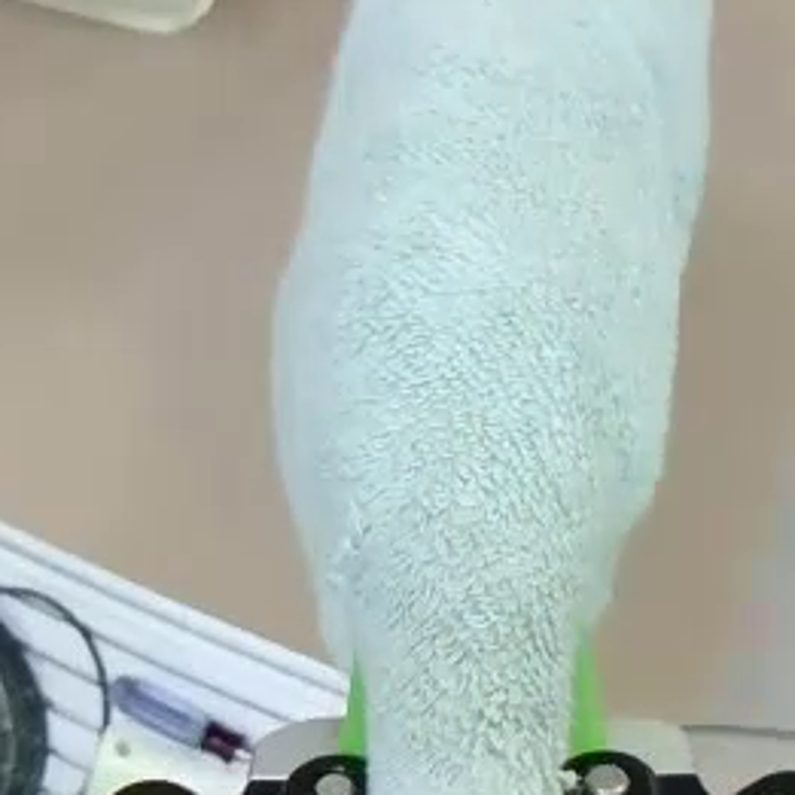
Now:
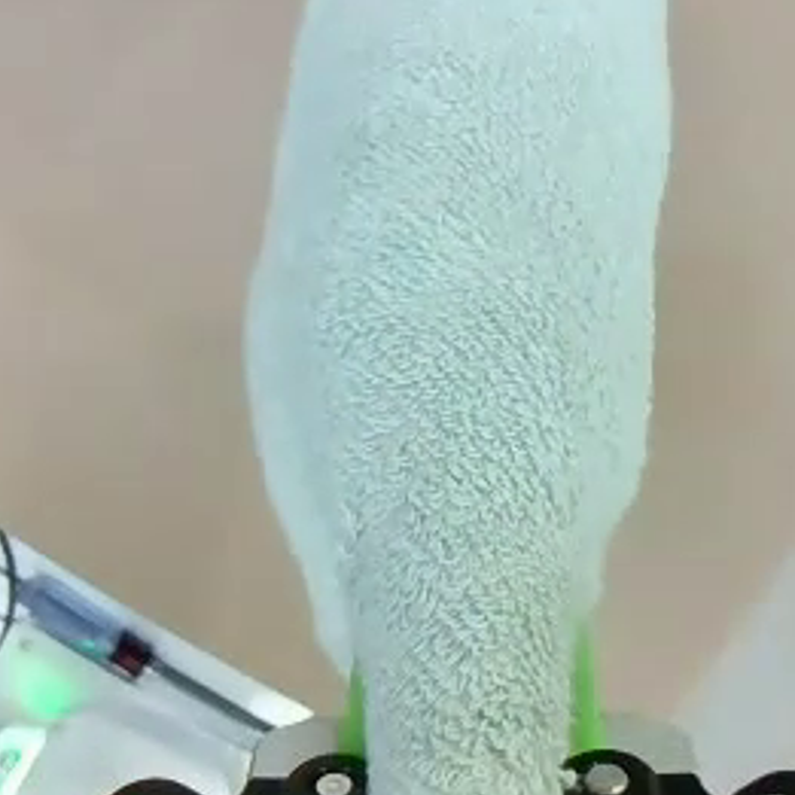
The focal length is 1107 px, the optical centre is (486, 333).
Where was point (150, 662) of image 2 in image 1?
[241, 745]
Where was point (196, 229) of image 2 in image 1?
[201, 250]
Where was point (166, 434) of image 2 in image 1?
[197, 430]
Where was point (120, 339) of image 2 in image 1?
[149, 355]
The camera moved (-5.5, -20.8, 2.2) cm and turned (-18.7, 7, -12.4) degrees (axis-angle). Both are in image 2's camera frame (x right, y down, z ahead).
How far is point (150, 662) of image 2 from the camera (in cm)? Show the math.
Same point in image 1: (241, 745)
Lens distortion: too large to triangulate
Estimated depth ≈ 63.8 cm
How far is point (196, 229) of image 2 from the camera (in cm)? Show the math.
Same point in image 1: (201, 250)
Lens distortion: small
Corrected for the turn = (201, 250) rotated by (18.7, -7, 12.4) degrees = (87, -233)
Shift in y = -233 − 229 = -462 px
Pixels from centre = -233 − 333 = -566 px
Depth = (focal length × move down − pixels from centre × move ahead) / shift = (1107 × (-20.8) − (-566) × 2.2) / (-462) = (-23025.6 − (-1245.2)) / (-462) = -21780.4 / (-462) = 47.1 cm
